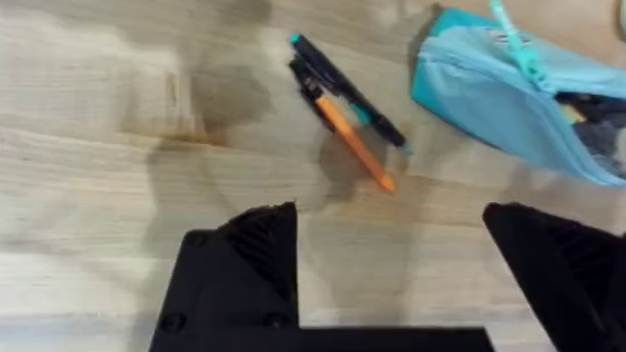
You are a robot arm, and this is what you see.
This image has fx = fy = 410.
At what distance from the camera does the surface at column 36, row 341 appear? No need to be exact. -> 0.28 m
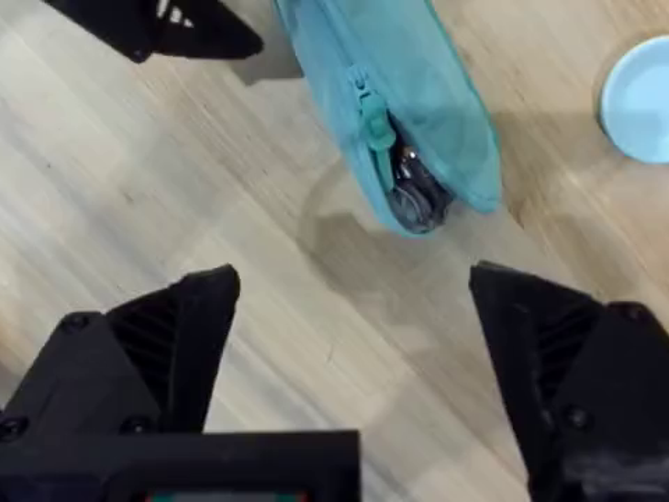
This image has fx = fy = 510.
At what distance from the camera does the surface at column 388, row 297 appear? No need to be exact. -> 0.40 m
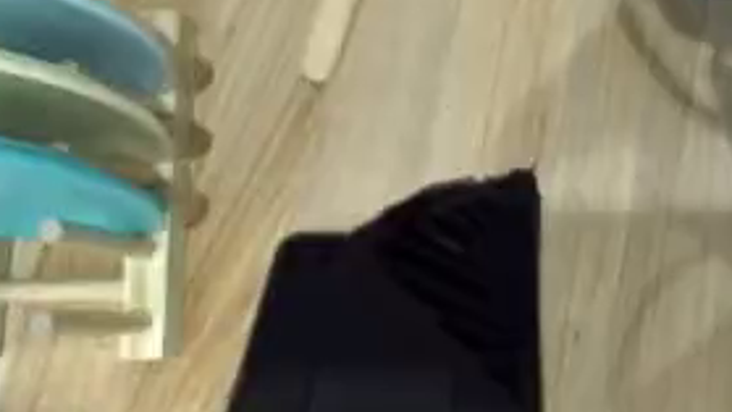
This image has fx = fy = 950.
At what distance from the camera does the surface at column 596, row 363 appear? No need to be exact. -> 0.33 m
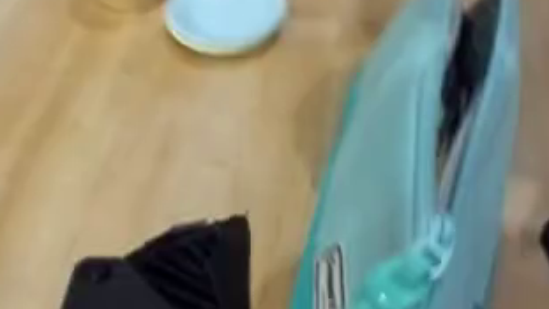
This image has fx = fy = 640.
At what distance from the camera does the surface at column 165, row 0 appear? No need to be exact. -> 0.46 m
